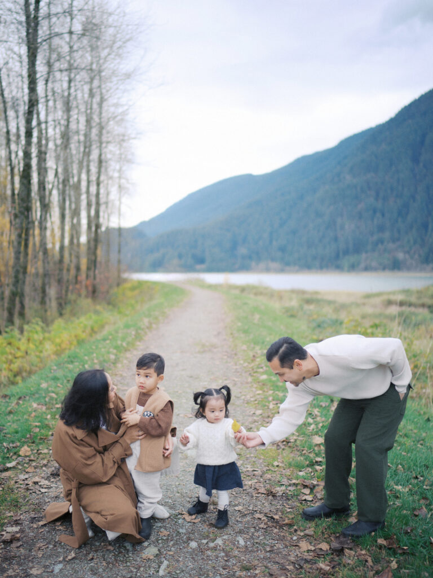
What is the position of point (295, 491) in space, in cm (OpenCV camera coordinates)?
(82, 210, 387)

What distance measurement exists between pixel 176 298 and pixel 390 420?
20.6m

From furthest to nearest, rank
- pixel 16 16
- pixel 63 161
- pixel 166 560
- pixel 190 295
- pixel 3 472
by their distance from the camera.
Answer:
pixel 190 295
pixel 63 161
pixel 16 16
pixel 3 472
pixel 166 560

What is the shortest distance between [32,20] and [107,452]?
10833mm

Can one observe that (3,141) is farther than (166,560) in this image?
Yes

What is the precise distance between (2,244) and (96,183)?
589 cm

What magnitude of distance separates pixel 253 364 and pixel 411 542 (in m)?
5.80

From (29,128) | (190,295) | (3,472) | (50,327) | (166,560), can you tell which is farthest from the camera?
(190,295)

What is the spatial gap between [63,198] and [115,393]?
15.5m

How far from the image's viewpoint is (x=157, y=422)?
310 cm

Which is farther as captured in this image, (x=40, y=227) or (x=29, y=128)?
(x=40, y=227)

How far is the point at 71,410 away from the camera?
9.61 feet

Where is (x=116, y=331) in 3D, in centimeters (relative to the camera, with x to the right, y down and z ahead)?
(-302, 128, 1124)

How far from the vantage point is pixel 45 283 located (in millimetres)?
14984

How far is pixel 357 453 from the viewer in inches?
118

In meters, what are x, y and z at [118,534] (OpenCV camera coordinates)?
(-0.79, 1.97, 2.99)

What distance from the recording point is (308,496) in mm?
3770

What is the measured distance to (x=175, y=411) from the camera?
6.05 meters

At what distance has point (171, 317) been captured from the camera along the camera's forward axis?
52.2 feet

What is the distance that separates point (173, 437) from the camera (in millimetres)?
3389

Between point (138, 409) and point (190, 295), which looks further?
point (190, 295)

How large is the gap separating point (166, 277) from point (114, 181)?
44.3 meters

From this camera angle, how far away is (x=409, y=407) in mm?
6695
